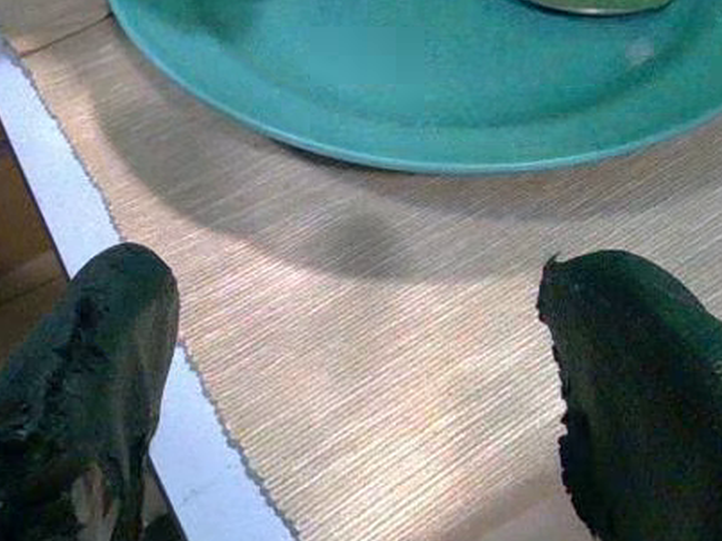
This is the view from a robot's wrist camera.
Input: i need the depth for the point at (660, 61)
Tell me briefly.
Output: 0.218 meters.
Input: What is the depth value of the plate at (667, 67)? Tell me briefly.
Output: 0.214 meters.
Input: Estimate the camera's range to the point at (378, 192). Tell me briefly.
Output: 0.211 meters from the camera.
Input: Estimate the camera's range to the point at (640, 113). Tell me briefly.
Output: Approximately 0.196 meters.
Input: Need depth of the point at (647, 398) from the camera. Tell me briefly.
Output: Estimated at 0.077 meters.
